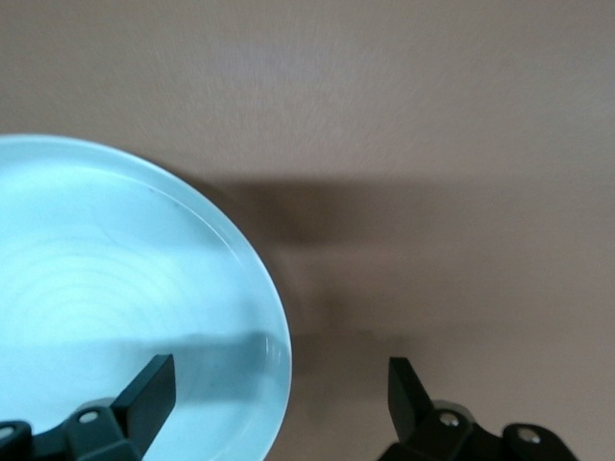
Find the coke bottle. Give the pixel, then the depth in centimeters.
I can't tell, because I don't see any coke bottle.
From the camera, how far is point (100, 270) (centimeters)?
15.9 cm
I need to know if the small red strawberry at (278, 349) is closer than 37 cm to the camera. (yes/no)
I can't see the small red strawberry here.
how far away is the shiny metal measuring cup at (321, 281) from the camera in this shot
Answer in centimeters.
I can't see the shiny metal measuring cup here.
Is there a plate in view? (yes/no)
Yes
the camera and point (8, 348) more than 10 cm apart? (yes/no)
Yes
